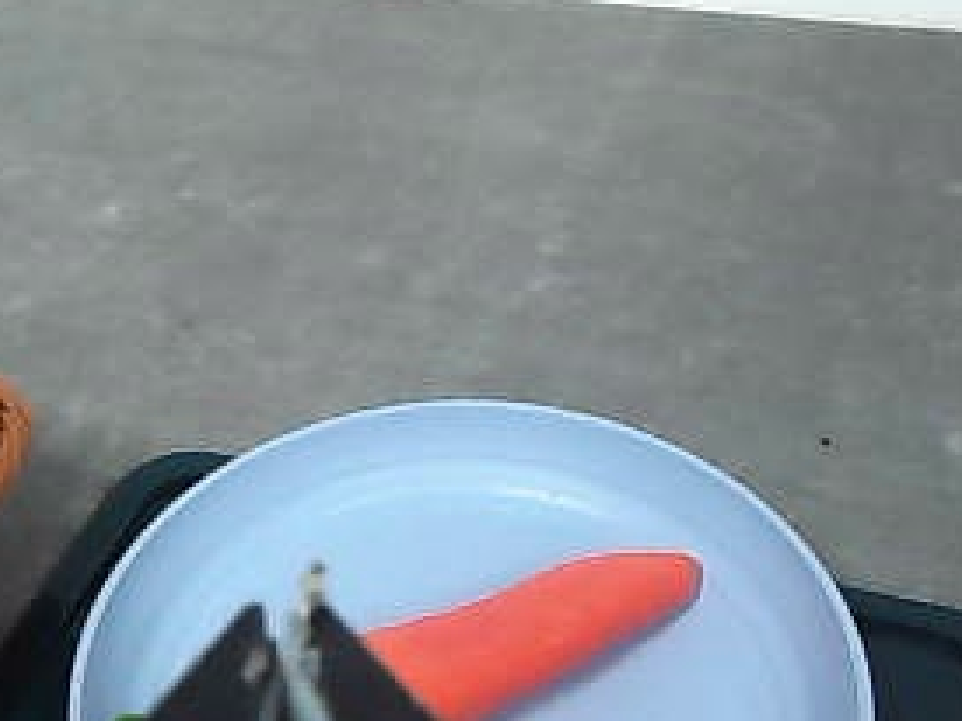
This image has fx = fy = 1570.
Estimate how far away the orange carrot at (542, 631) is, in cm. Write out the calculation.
True size ≈ 2.6 cm
Edges: (524, 581), (558, 676)
Apparent size = √((558 − 524)² + (676 − 581)²) = 101 px
Distance = focal length × true size / apparent size = 1570 × 2.6 / 101 = 40.4 cm
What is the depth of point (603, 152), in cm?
65.2
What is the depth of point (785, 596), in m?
0.419
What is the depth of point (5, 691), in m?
0.443
